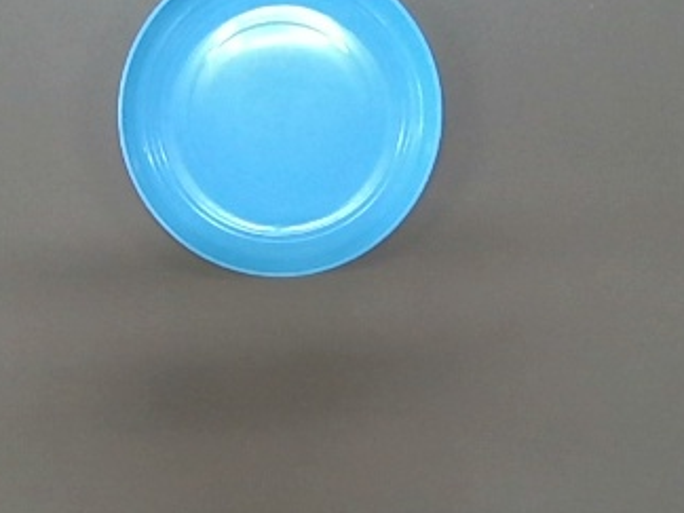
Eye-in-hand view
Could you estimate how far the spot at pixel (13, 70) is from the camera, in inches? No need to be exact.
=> 20 in
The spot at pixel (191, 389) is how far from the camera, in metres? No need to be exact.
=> 0.56 m
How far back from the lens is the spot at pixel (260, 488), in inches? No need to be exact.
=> 23 in
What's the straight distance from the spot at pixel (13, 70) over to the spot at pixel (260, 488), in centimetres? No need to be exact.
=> 33 cm
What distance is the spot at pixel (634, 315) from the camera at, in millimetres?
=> 572 mm
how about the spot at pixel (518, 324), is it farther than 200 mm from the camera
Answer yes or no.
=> Yes
